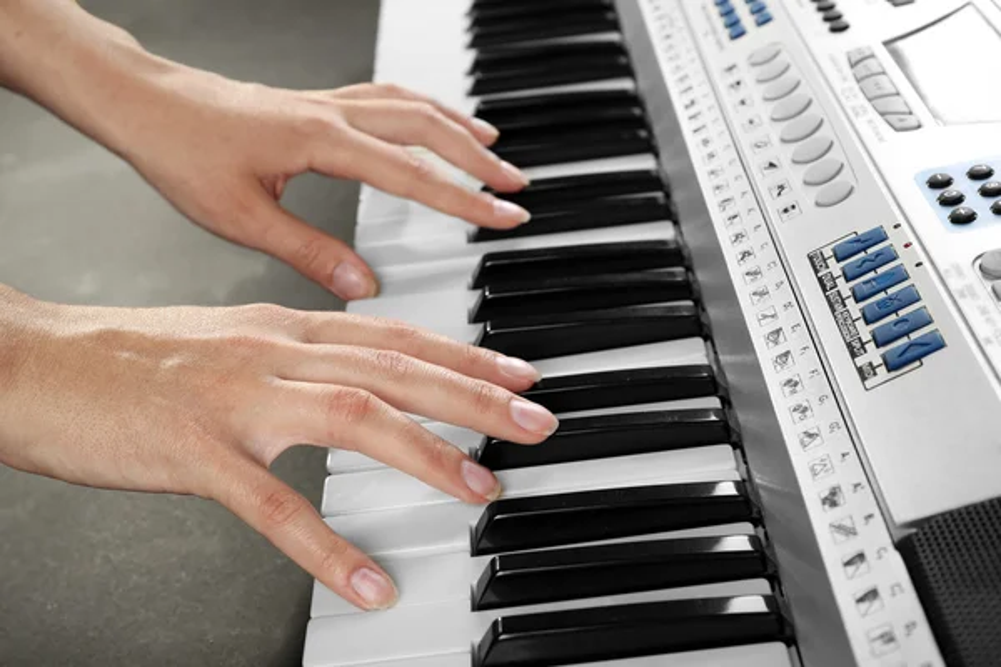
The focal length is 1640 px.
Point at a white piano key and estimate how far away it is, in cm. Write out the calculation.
Position in the image: (467, 571)
Endpoints: (314, 597), (748, 524)
Size in pixels = sqrt((748 - 314)**2 + (597 - 524)**2) = 440 px
Physical size ~ 12.6 cm
Depth = focal length * physical size / size in pixels = 1640 * 12.6 / 440 = 47.0 cm
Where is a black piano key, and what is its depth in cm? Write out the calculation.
Position in the image: (616, 569)
Endpoints: (472, 589), (763, 552)
Size in pixels = sqrt((763 - 472)**2 + (589 - 552)**2) = 293 px
Physical size ~ 8.2 cm
Depth = focal length * physical size / size in pixels = 1640 * 8.2 / 293 = 45.9 cm
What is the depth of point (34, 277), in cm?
64.9
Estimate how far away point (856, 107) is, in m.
0.517
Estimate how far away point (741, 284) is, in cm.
50.6
